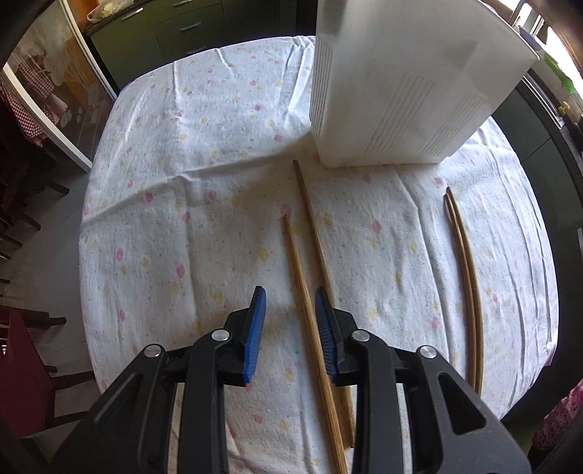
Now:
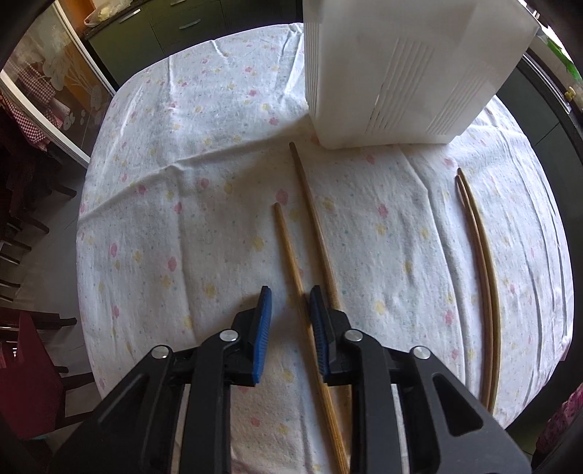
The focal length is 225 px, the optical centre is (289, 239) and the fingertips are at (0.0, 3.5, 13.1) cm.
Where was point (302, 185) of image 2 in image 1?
[304, 200]
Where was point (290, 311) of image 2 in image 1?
[293, 316]
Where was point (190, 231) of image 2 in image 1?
[198, 240]
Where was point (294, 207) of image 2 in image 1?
[296, 221]
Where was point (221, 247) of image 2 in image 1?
[228, 256]
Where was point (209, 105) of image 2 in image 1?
[215, 117]
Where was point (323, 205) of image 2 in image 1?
[323, 220]
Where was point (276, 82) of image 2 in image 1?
[280, 98]
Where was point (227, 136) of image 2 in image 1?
[233, 150]
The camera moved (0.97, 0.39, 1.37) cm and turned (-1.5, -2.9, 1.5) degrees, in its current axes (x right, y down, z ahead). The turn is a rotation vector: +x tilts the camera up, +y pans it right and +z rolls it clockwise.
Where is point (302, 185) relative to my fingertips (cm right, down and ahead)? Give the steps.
In image 1: (304, 200)
Lens distortion: small
With the camera's turn undone = (304, 200) rotated by (1.5, 2.9, -1.5) degrees = (314, 193)
Parallax in x = 314 - 302 = 12 px
Pixels from centre = 314 - 289 = 25 px
Depth = (focal length × move right - pixels from centre × move ahead) / parallax = (225 × 0.97 - 25 × 1.37) / 12 = (218.25 - 34.25) / 12 = 184 / 12 = 15.3 cm
Right of the camera = (x - centre x) × depth / focal length = (302 - 289) × 15.3 / 225 = 0.9 cm
Down from the camera = (y - centre y) × depth / focal length = (185 - 239) × 15.3 / 225 = -3.7 cm
Offset = (right, down, depth) - fingertips = (0.9, -3.7, 15.3) - (0.0, 3.5, 13.1) = (0.9, -7.2, 2.2) cm
Between the fingers? no
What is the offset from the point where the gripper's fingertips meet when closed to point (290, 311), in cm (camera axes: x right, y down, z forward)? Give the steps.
In image 1: (293, 316)
Lens distortion: small
With the camera's turn undone = (293, 316) rotated by (1.5, 2.9, -1.5) degrees = (306, 309)
Parallax in x = 306 - 290 = 16 px
Pixels from centre = 306 - 289 = 17 px
Depth = (focal length × move right - pixels from centre × move ahead) / parallax = (225 × 0.97 - 17 × 1.37) / 16 = (218.25 - 23.29) / 16 = 194.96 / 16 = 12.2 cm
Right of the camera ≈ 0.1 cm
Down from the camera ≈ 4.1 cm
Offset = (right, down, depth) - fingertips = (0.1, 4.1, 12.2) - (0.0, 3.5, 13.1) = (0.1, 0.6, -0.9) cm
Between the fingers? yes
